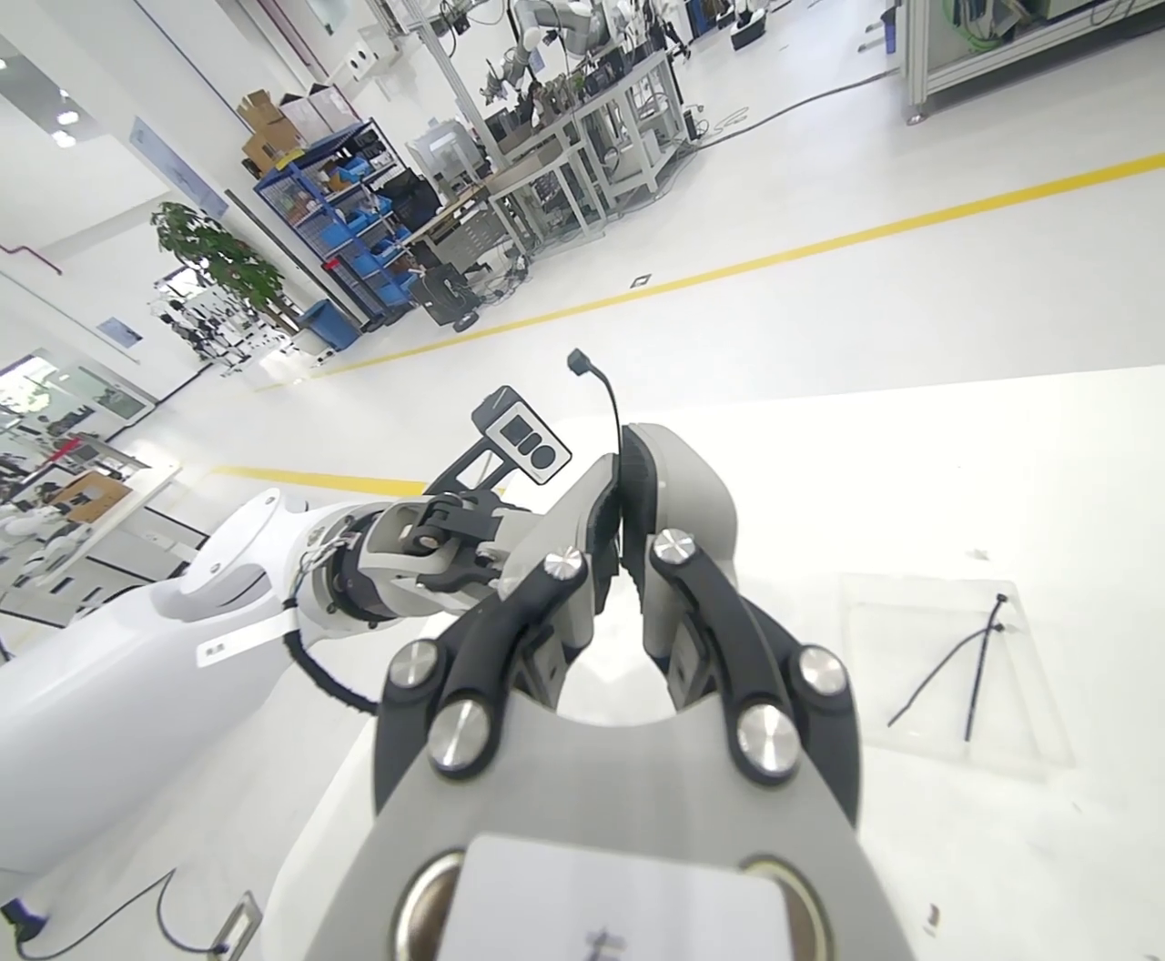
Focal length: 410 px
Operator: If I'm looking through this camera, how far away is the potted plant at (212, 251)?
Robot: About 417.7 cm
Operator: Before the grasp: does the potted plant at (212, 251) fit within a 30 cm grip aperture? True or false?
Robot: False
